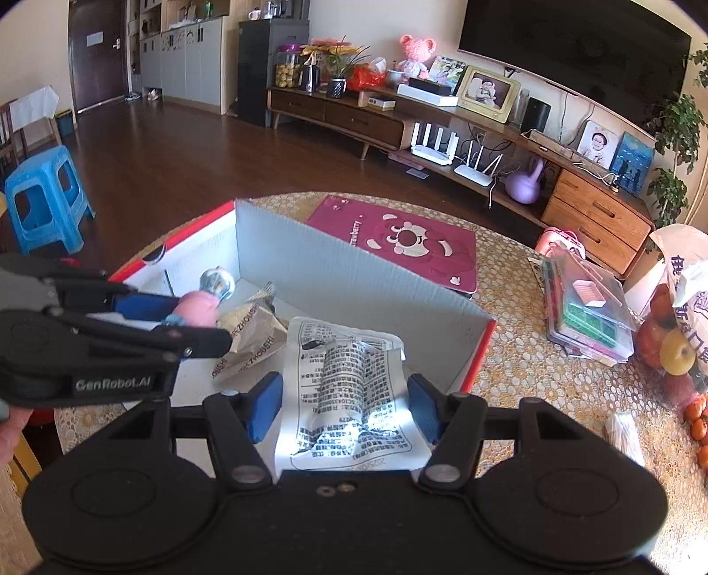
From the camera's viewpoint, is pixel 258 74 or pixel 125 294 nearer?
pixel 125 294

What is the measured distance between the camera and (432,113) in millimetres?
1556

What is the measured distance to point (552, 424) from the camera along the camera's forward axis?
72 millimetres

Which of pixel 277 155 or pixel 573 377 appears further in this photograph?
pixel 277 155

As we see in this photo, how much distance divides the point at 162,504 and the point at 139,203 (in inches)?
71.40

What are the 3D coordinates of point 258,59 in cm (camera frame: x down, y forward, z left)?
(-180.6, 190.0, 65.9)

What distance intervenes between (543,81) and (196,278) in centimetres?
186.6

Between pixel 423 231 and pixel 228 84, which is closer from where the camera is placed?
pixel 423 231

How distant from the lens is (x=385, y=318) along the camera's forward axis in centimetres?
30.4

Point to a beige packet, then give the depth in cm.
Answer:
(255, 341), 29.2 cm

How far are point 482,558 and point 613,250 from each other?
165.4cm

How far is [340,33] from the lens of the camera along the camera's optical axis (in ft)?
5.766

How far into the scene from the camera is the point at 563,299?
377mm

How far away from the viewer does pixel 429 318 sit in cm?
27.6

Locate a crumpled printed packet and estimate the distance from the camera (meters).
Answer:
(350, 389), 0.137 meters

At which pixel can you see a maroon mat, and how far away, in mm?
(398, 243), 452 mm

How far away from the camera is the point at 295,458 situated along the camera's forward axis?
114 mm

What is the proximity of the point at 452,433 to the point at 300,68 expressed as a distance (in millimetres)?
2471

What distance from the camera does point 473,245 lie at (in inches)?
18.60

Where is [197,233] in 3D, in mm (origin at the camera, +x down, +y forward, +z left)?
(-67, 290, 145)
